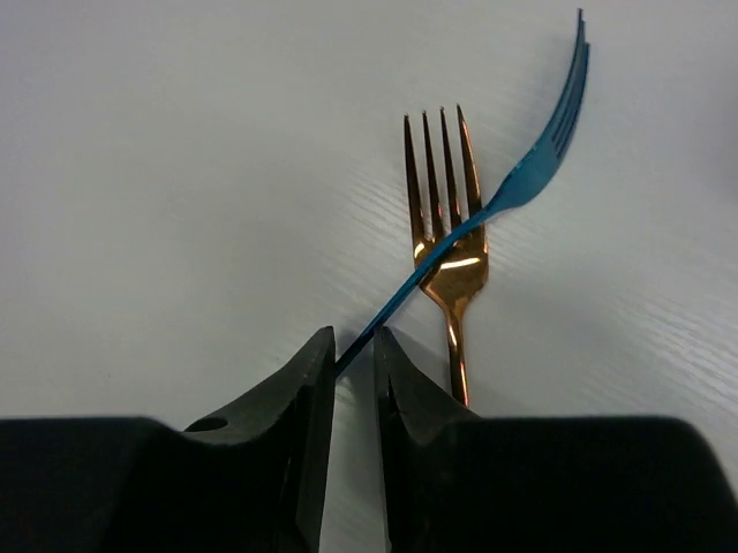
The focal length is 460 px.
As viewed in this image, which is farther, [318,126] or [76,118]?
[76,118]

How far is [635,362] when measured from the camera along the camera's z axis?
13.1 cm

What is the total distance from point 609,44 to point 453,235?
2.93 inches

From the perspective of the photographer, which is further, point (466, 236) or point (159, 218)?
point (159, 218)

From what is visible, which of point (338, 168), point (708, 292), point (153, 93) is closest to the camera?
point (708, 292)

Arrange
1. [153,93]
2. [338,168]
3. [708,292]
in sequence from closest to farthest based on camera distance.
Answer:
[708,292]
[338,168]
[153,93]

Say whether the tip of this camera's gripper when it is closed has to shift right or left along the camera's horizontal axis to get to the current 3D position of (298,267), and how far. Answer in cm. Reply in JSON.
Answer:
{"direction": "left", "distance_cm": 2.0}

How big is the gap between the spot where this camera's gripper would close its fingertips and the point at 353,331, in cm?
0.4

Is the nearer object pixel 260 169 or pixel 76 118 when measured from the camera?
pixel 260 169

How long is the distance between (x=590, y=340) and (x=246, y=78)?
14.8cm

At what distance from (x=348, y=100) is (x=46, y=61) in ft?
0.456

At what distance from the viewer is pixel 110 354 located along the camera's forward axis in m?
0.178

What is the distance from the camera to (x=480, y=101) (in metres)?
0.145

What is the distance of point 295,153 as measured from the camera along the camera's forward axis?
161 mm

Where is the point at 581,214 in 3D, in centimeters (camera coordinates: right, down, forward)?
(6.3, -2.0, 13.7)

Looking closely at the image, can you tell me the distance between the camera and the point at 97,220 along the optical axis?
7.16 inches

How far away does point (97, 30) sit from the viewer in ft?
0.610

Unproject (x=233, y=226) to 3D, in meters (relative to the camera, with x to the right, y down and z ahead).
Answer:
(-0.050, -0.019, 0.166)

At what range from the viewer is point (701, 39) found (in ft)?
0.427

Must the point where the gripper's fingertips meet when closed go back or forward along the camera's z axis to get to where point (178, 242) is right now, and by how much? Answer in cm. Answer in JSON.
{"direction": "forward", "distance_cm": 2.2}

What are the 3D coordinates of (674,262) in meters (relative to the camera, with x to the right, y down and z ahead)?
(0.087, -0.005, 0.129)

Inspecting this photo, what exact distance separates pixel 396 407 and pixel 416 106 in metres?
0.104

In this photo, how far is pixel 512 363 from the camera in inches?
5.50

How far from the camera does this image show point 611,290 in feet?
0.438

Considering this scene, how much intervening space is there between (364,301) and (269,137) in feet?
0.226

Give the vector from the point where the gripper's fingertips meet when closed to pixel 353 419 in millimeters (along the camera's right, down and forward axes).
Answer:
(-1, 27, 2)
